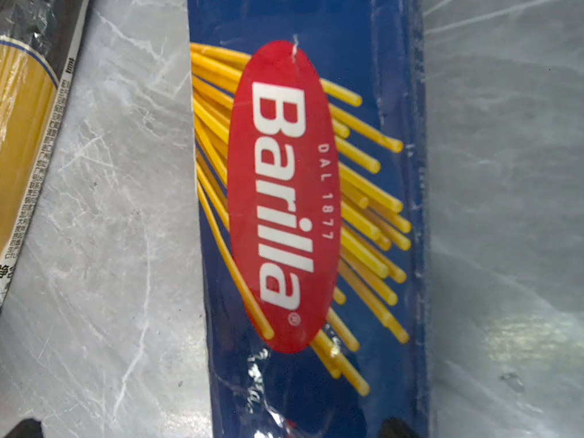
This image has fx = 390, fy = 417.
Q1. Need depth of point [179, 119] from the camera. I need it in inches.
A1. 6.5 in

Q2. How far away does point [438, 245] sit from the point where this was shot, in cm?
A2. 14.5 cm

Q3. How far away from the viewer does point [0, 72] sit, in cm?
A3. 14.9 cm

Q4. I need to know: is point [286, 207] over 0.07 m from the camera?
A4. Yes

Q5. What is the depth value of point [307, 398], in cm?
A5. 11.1 cm

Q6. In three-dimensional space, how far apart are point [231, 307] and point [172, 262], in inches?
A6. 2.4 in

